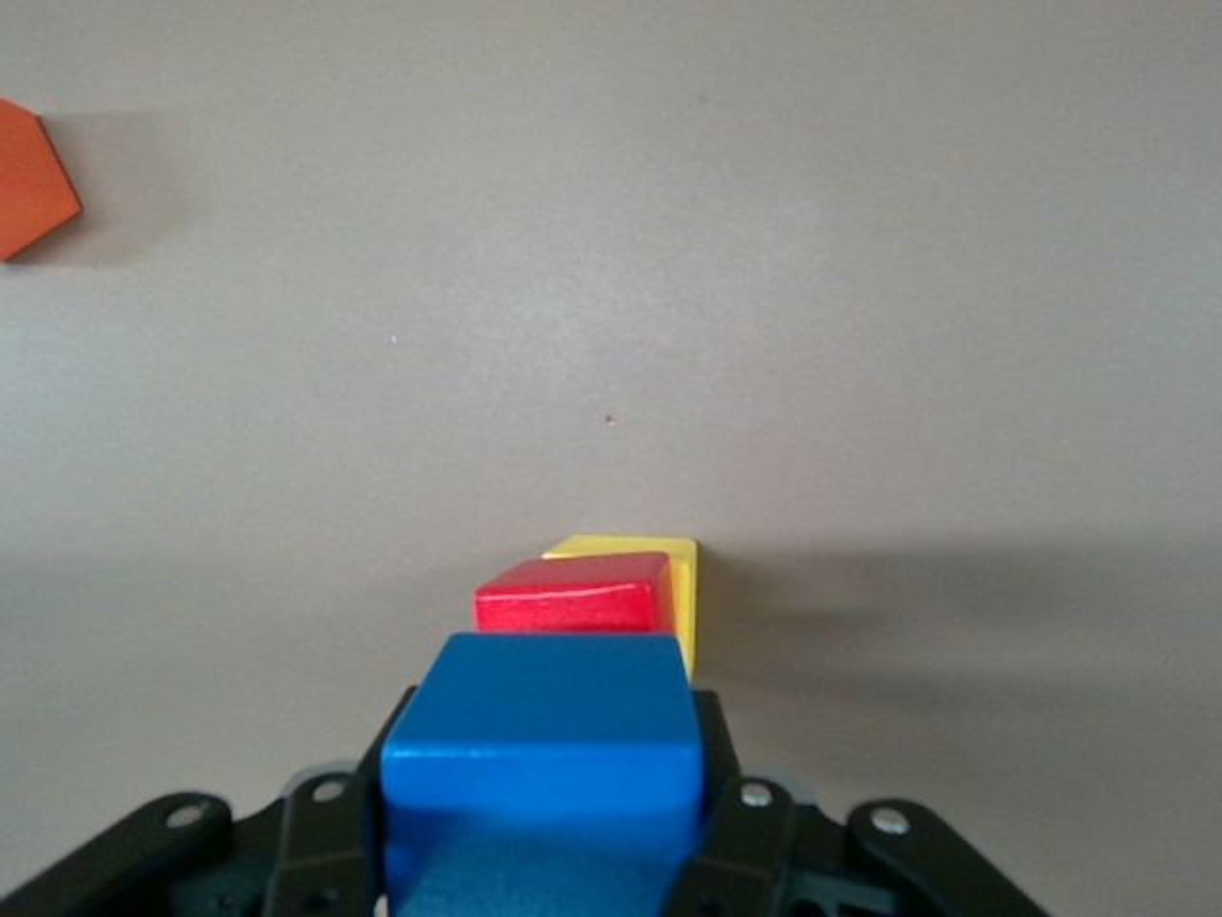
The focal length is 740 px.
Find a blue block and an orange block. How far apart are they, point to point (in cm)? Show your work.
Blue block: pixel (541, 759), depth ≈ 11.1 cm
Orange block: pixel (41, 199), depth ≈ 30.4 cm
Offset in the image plane ≈ 27.5 cm
Depth offset = 30.4 − 11.1 = 19.3 cm
Straight-line distance = √(offset in the image plane² + depth offset²) = √(27.5² + 19.3²) = 33.6 cm
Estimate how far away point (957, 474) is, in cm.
26.9
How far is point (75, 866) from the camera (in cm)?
9.7
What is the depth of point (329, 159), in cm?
30.3
